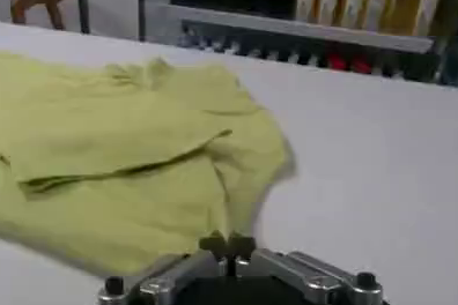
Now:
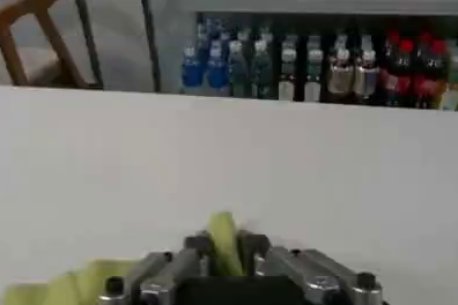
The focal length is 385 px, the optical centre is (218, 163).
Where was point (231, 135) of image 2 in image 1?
[182, 61]
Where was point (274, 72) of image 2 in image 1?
hidden
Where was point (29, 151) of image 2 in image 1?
[63, 55]
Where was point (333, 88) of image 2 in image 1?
hidden
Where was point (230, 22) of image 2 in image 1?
[208, 35]
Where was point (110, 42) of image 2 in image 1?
hidden
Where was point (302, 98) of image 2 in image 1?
hidden
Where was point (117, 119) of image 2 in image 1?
[116, 49]
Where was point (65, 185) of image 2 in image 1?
[86, 67]
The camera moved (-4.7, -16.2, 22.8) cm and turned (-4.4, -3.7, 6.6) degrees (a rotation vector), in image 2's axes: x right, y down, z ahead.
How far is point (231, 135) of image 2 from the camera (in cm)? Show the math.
In image 1: (182, 61)
Lens distortion: small
Without the rotation = (182, 61) rotated by (4.4, 3.7, -6.6) degrees = (193, 33)
Parallax in y = 33 − 135 = -102 px
Pixels from centre = 33 − 163 = -130 px
Depth = (focal length × move down − pixels from centre × move ahead) ÷ parallax = (385 × (-16.2) − (-130) × 22.8) ÷ (-102) = (-6237 − (-2964)) ÷ (-102) = -3273 ÷ (-102) = 32.1 cm
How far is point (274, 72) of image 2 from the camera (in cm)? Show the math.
In image 1: hidden, so can't triangulate
Depth ≈ 112.4 cm
